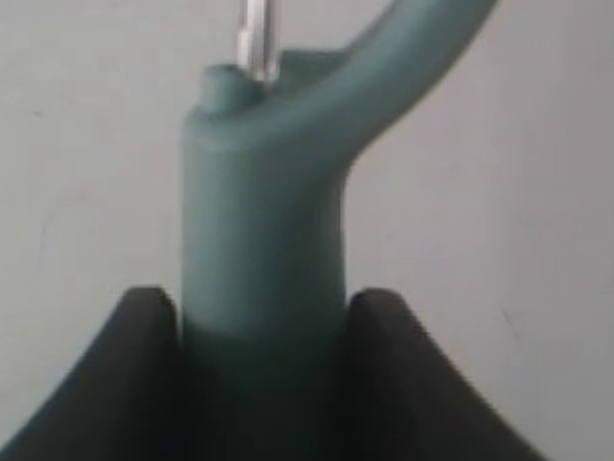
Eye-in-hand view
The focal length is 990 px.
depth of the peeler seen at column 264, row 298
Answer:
11.1 centimeters
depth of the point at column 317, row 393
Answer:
9.8 centimeters
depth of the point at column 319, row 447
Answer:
8.6 centimeters
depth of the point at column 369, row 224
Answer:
22.3 centimeters
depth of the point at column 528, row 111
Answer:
21.6 centimeters
